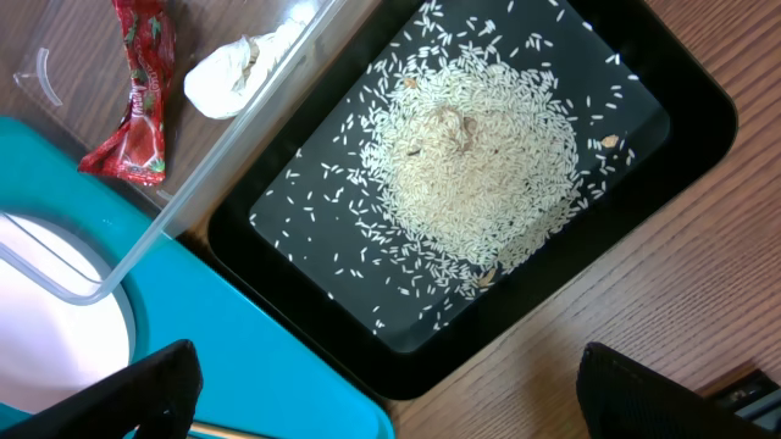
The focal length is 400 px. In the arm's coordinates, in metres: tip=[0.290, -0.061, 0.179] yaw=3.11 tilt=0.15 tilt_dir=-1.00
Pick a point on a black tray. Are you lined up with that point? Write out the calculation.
Black tray: pixel (681, 134)
Where the gripper would land: (411, 189)
Error right in the image ~ 0.163 m
Error up in the image ~ 0.040 m
Image right, in the arm's axes = (cos(yaw), sin(yaw)) = (cos(3.11), sin(3.11)) = (-1.000, 0.032)
Image up, in the arm's axes = (-sin(yaw), cos(yaw)) = (-0.032, -1.000)
Move = error right * image right + error up * image up = 0.163 * (-1.000, 0.032) + 0.040 * (-0.032, -1.000) = (-0.164, -0.035) m
Goal = tip + move = (0.290, -0.061) + (-0.164, -0.035) = (0.126, -0.096) m
Length of the move = sqrt((-0.164)**2 + (-0.035)**2) = 0.168 m
Lined up (within 0.02 m)? 0.168 >= 0.02, so no
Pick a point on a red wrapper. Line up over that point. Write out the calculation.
Red wrapper: pixel (128, 159)
Where the gripper would land: (411, 189)
Error right in the image ~ -0.201 m
Error up in the image ~ 0.018 m
Image right, in the arm's axes = (cos(yaw), sin(yaw)) = (cos(3.11), sin(3.11)) = (-1.000, 0.032)
Image up, in the arm's axes = (-sin(yaw), cos(yaw)) = (-0.032, -1.000)
Move = error right * image right + error up * image up = -0.201 * (-1.000, 0.032) + 0.018 * (-0.032, -1.000) = (0.200, -0.024) m
Goal = tip + move = (0.290, -0.061) + (0.200, -0.024) = (0.490, -0.085) m
Length of the move = sqrt(0.200**2 + (-0.024)**2) = 0.201 m
Lined up before the move (within 0.02 m)? 0.201 >= 0.02, so no
